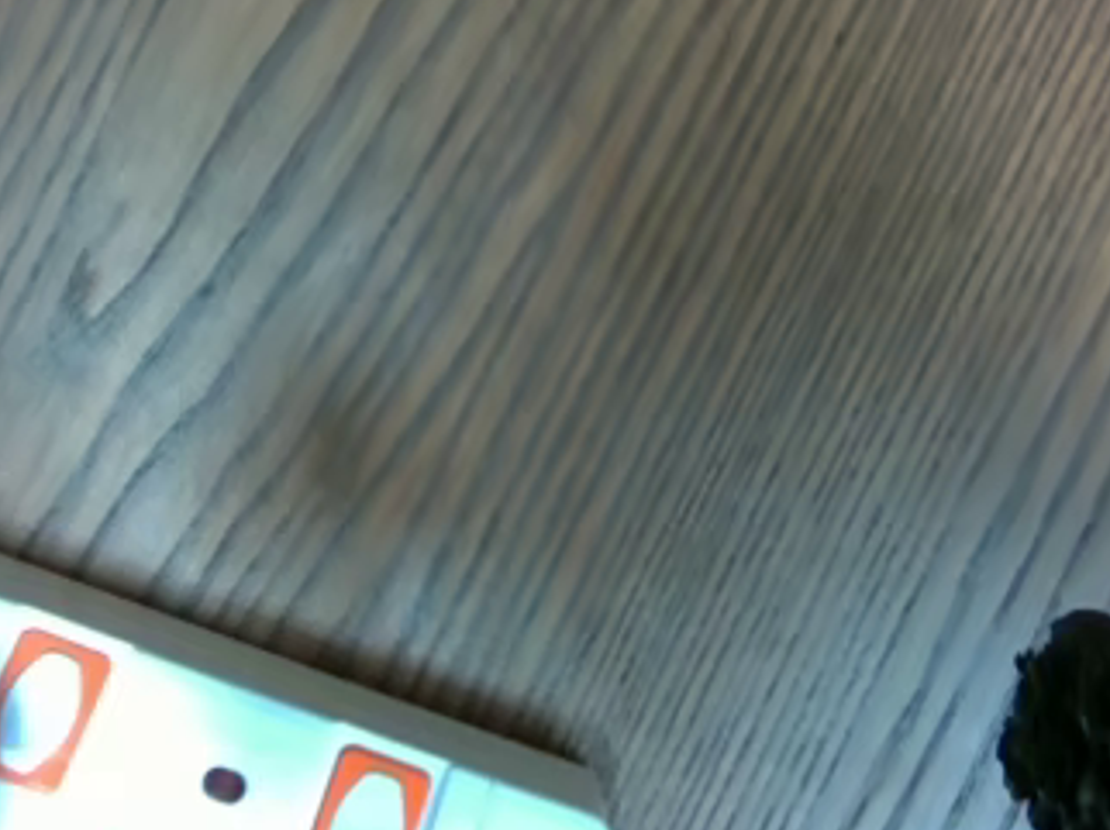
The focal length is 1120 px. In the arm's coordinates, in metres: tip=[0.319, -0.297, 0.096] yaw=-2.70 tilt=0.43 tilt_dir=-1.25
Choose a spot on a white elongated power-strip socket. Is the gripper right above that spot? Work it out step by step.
White elongated power-strip socket: at (153, 755)
Where the gripper would land: (470, 449)
Gap right in the image ≈ -0.050 m
Gap up in the image ≈ -0.044 m
Image right, in the arm's axes = (cos(yaw), sin(yaw)) = (cos(-2.70), sin(-2.70)) = (-0.904, -0.427)
Image up, in the arm's axes = (-sin(yaw), cos(yaw)) = (0.427, -0.904)
Move = gap right × image right + gap up × image up = -0.050 × (-0.904, -0.427) + (-0.044) × (0.427, -0.904) = (0.026, 0.061) m
New position = tip + move = (0.319, -0.297) + (0.026, 0.061) = (0.345, -0.236) m
Length of the move = √(0.026² + 0.061²) = 0.066 m
Lined up (within 0.02 m)? 0.066 ≥ 0.02, so no
